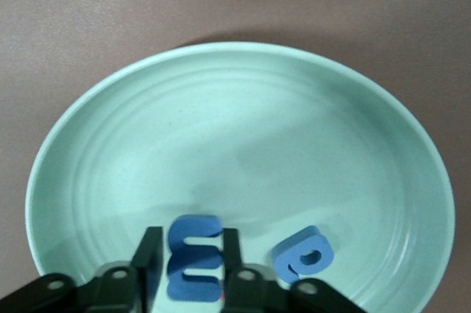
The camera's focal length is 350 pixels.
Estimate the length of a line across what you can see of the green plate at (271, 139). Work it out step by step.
Actual span ≈ 17.8 cm
Edges: (44, 143), (453, 206)
Span in pixels = √((453 - 44)² + (206 - 143)²) = 414 px
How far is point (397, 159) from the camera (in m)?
0.16
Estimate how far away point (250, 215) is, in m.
0.19
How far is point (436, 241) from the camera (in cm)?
16.0
